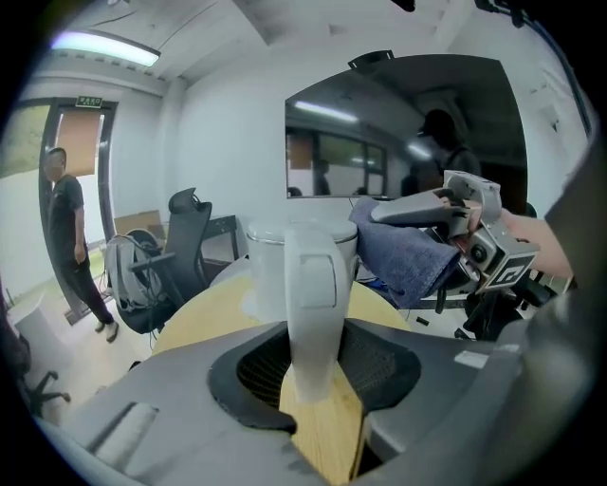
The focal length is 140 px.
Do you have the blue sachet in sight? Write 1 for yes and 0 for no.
0
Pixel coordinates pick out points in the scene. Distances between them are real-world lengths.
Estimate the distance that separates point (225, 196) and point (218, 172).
approx. 0.257 m
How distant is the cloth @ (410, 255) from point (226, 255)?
approx. 1.608 m
